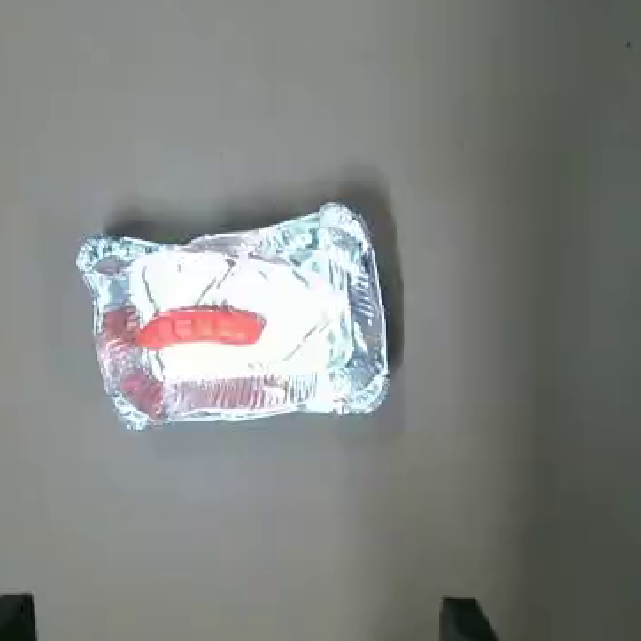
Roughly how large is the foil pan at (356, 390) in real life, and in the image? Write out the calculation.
Physical size ≈ 22.5 cm
Edges: (96, 342), (382, 304)
Size in the image = √((382 − 96)² + (342 − 304)²) = 289 px
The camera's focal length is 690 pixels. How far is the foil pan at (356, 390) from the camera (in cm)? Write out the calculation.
Distance = focal length × physical size ÷ size in the image = 690 × 22.5 ÷ 289 = 53.7 cm
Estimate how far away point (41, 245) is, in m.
0.563
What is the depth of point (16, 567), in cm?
66.4
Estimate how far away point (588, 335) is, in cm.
54.0
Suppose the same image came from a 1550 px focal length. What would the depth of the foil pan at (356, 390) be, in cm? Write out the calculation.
Distance = focal length × physical size ÷ size in the image = 1550 × 22.5 ÷ 289 = 120.7 cm
